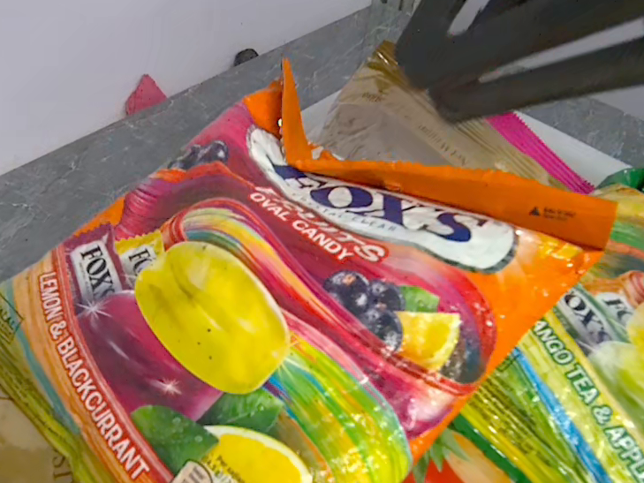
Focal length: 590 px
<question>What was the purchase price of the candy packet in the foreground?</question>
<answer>The purchase price cannot be determined from the photo.</answer>
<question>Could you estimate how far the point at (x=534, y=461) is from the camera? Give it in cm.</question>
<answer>About 18.5 centimeters.</answer>
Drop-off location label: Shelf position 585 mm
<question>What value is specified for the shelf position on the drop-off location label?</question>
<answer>The specified shelf position is 585 mm.</answer>
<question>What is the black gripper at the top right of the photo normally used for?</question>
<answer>Grasping and holding objects</answer>
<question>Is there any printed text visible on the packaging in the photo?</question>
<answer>Yes, there is.</answer>
